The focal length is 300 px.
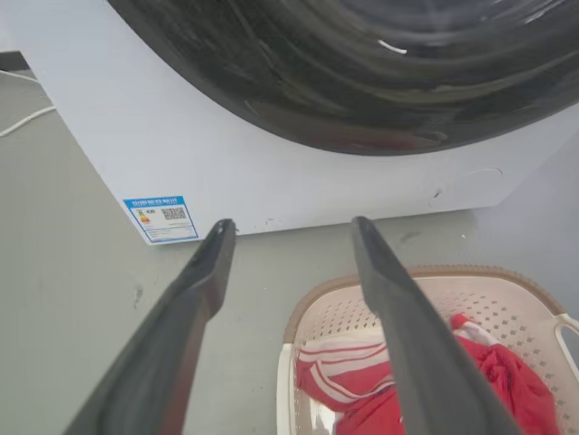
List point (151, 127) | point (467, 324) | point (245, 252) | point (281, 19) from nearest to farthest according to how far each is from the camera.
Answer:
1. point (281, 19)
2. point (151, 127)
3. point (467, 324)
4. point (245, 252)

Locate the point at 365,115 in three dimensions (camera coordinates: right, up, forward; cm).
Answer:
(7.2, 9.6, 27.3)

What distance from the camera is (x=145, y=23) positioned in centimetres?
18.3

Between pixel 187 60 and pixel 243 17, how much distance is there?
5.0 centimetres

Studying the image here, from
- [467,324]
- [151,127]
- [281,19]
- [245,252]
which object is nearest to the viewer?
[281,19]

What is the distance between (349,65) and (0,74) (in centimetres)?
101.2

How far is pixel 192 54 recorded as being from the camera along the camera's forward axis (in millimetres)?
204

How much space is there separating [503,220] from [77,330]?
0.748 meters

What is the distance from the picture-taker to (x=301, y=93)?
249 millimetres

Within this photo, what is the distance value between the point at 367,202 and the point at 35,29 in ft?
1.340

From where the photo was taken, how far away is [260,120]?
0.256 meters

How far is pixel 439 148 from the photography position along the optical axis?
311mm

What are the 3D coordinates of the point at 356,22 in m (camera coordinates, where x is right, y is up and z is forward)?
(0.057, 0.165, 0.240)

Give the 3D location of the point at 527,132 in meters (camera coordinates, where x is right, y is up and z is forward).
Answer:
(0.316, 0.113, 0.370)

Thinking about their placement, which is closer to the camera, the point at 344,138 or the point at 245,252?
the point at 344,138

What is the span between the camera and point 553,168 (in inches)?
25.62

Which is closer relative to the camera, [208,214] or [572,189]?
[208,214]

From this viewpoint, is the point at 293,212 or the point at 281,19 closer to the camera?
the point at 281,19

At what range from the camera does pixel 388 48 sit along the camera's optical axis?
248mm

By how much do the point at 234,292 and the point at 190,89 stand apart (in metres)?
0.304

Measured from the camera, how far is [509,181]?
1.536ft

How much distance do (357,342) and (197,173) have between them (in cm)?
30.1

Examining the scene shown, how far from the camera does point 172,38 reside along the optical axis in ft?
0.635
